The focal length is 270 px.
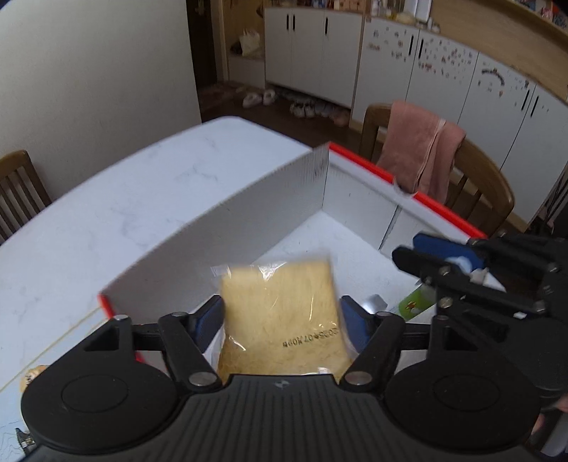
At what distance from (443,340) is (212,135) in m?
0.534

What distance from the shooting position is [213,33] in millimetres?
2233

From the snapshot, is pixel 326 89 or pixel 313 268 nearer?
pixel 313 268

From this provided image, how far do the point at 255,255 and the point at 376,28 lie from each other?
1862 millimetres

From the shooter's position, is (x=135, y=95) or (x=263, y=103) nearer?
(x=135, y=95)

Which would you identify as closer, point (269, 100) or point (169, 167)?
point (169, 167)

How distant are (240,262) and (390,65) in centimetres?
181.8

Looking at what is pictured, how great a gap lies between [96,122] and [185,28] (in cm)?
57.2

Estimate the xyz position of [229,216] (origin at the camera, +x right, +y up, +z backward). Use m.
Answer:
(-0.046, 0.019, -0.238)

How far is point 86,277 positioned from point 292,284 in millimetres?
313

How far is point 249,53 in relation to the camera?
7.516ft

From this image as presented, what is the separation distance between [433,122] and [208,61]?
2836mm

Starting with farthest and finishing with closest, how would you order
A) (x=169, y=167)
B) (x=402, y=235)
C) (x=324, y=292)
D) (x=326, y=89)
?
(x=326, y=89)
(x=169, y=167)
(x=402, y=235)
(x=324, y=292)

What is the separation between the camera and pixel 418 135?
21.77 inches

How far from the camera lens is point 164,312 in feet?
0.758

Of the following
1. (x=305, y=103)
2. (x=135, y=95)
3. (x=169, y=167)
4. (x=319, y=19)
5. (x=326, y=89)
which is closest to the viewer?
(x=169, y=167)

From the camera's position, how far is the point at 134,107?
947 millimetres

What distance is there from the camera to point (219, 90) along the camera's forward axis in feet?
8.330

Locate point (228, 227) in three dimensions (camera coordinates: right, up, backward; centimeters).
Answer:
(-4.9, 0.9, -24.4)

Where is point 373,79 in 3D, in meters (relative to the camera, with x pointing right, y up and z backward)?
(0.658, 1.125, -1.586)

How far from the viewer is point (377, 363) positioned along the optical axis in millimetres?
66

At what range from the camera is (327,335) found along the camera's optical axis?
127mm

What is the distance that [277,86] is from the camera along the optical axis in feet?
7.723
